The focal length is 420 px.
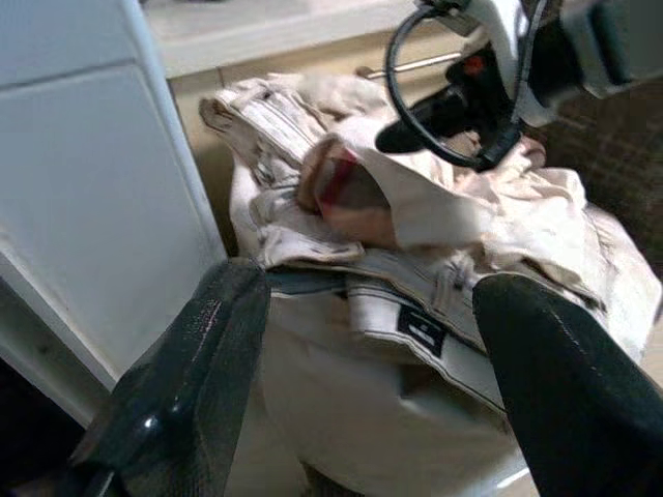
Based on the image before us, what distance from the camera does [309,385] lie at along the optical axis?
37.4 centimetres

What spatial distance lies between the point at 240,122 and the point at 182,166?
13.9 cm

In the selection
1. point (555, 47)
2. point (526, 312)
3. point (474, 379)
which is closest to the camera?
point (526, 312)

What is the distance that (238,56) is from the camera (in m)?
0.579

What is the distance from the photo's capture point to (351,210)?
338 mm

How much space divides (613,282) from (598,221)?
0.324 feet

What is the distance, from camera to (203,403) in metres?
0.061

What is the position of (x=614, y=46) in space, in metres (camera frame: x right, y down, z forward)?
(0.145, -0.105, 0.217)

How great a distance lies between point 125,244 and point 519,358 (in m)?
0.312

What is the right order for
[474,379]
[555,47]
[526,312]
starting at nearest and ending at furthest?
[526,312], [555,47], [474,379]

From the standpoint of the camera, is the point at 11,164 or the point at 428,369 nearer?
the point at 11,164

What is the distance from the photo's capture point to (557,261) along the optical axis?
33.3 cm

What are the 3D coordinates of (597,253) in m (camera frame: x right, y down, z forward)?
(0.230, 0.005, 0.366)

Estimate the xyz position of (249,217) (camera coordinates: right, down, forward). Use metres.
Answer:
(-0.080, -0.028, 0.394)

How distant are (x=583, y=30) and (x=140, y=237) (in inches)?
12.63

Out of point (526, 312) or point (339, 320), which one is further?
point (339, 320)

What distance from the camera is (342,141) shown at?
36.4 centimetres

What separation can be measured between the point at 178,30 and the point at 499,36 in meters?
0.451

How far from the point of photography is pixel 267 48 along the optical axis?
0.591 metres

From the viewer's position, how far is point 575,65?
0.758 feet

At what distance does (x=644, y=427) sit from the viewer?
0.055 m

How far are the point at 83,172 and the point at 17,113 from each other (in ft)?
0.161

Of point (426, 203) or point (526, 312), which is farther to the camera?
point (426, 203)
